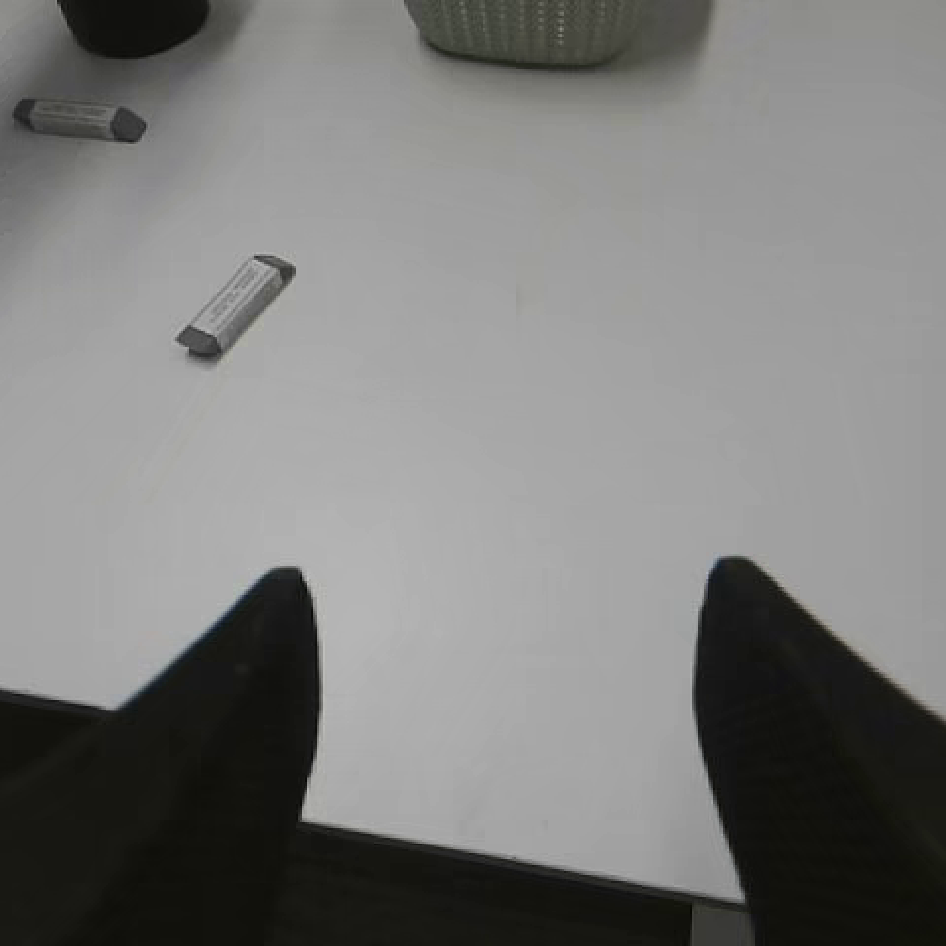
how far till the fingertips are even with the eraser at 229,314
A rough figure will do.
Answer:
In the pointing direction, the distance still to close between the jaws and the eraser at 229,314 is 31 centimeters.
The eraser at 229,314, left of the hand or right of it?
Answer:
To reach the eraser at 229,314, the hand has to go left.
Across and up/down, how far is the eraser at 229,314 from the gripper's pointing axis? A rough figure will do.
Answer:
The in-plane displacement from the gripper axis to the eraser at 229,314 amounts to 12 centimeters to the left and 5 centimeters down.
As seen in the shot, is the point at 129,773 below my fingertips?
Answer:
Yes.
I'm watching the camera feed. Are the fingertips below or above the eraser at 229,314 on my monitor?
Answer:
The fingertips appear below the eraser at 229,314 in the picture.
